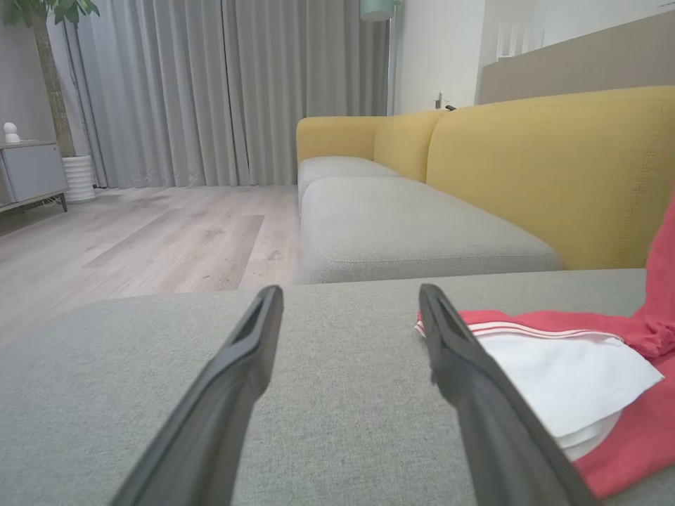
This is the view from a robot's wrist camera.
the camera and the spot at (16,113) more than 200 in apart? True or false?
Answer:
False.
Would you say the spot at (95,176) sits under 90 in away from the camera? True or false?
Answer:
False.
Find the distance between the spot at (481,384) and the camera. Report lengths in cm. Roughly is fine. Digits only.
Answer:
7
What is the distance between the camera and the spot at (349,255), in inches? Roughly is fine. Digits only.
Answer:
27
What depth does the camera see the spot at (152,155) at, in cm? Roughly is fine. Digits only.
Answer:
352
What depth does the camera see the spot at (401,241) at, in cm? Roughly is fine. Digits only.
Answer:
72
